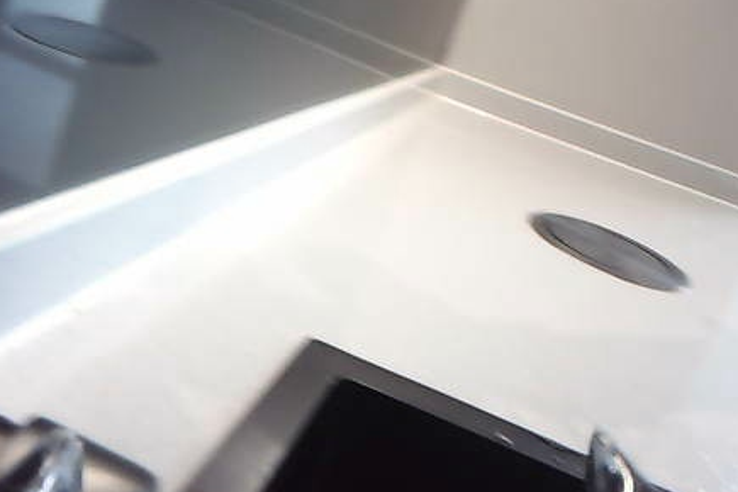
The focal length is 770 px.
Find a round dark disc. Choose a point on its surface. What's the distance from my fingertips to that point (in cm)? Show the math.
Where the fingertips would meet: at (332, 463), depth ≈ 9.5 cm
Round dark disc: at (609, 251), depth ≈ 75.7 cm
Forward = object depth − fingertip depth = 75.7 − 9.5 = 66.2 cm
Right of the fingertips ≈ 20.8 cm
Down from the fingertips ≈ 5.8 cm
Straight-line distance = √(forward² + right² + down²) = √(66.2² + 20.8² + 5.8²) = 69.6 cm
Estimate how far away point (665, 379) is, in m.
0.526
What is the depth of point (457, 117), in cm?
119.3
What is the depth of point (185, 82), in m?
0.447
